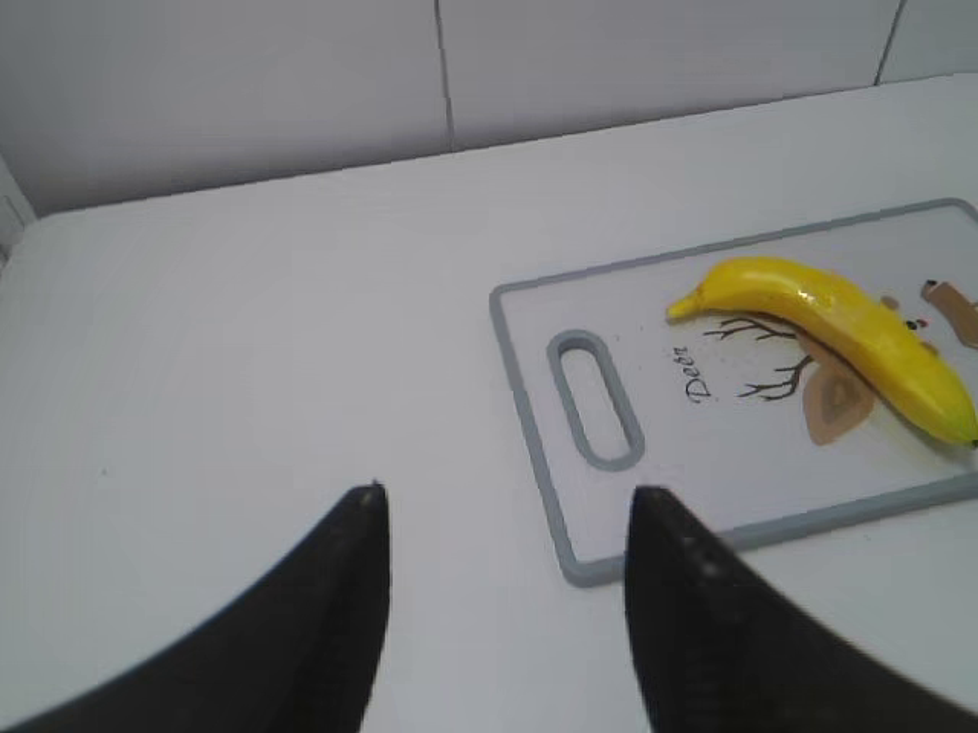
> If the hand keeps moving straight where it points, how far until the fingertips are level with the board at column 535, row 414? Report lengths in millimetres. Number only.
323
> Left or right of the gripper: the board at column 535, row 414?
right
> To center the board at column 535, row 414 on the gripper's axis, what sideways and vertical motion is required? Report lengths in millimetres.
23 to the right, 132 down
